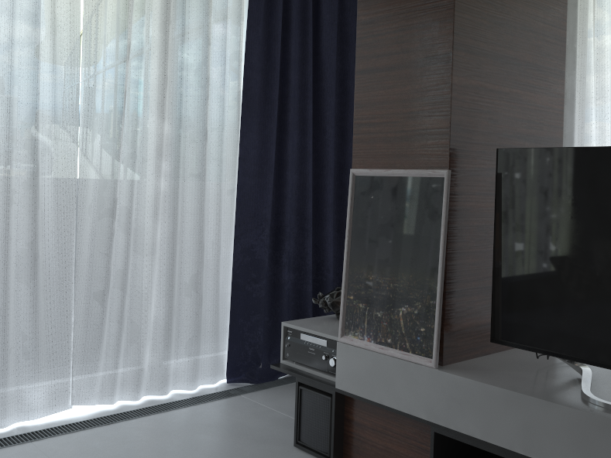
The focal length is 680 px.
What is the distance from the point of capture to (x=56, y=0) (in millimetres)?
3126

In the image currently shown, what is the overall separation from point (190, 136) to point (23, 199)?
923 mm

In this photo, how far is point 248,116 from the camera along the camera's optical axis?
386cm

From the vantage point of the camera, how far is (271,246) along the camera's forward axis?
161 inches

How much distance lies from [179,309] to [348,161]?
143cm

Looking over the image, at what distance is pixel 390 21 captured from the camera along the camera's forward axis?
2611mm

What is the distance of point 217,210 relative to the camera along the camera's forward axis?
12.4 feet

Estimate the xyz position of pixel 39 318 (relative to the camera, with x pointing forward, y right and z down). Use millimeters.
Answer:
(3197, -1207, 404)

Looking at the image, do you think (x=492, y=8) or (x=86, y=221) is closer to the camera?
(x=492, y=8)

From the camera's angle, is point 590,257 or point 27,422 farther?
point 27,422

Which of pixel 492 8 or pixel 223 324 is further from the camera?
pixel 223 324

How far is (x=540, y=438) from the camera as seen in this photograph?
2.12 m

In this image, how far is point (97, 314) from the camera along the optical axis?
11.1 feet

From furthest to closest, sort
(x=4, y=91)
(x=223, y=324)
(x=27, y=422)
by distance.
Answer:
1. (x=223, y=324)
2. (x=27, y=422)
3. (x=4, y=91)

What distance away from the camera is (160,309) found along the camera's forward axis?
11.9ft

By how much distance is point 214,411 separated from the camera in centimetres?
346

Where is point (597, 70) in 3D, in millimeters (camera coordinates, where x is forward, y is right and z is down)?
(3491, 1533, -829)

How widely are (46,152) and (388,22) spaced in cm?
168

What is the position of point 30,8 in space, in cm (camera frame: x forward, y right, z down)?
(305, -123, -99)

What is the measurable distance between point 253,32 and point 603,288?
2.46 meters

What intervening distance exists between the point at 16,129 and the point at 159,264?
979 millimetres

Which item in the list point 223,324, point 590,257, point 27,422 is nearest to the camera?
point 590,257

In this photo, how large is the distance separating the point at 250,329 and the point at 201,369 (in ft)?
1.15
